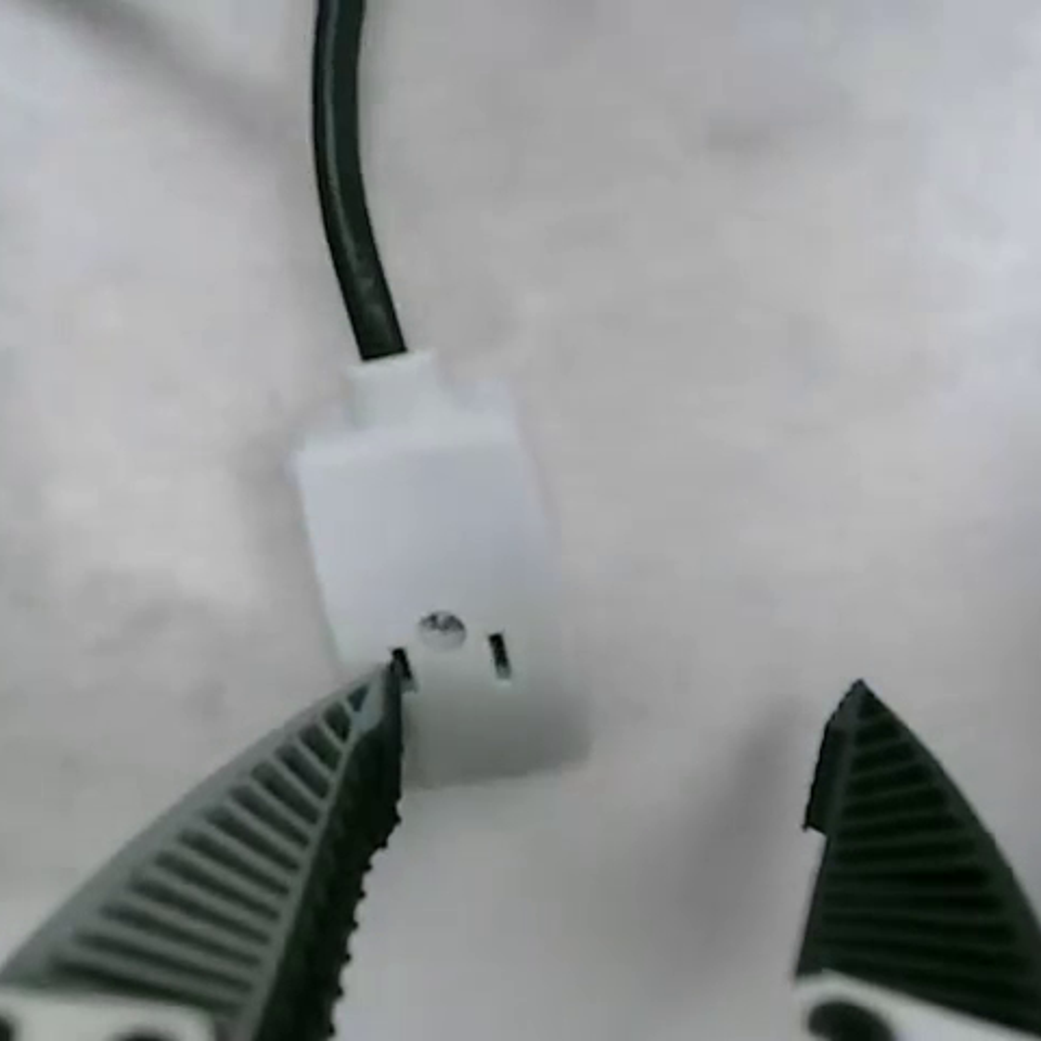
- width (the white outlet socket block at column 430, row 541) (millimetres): 31
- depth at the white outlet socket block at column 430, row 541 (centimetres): 13
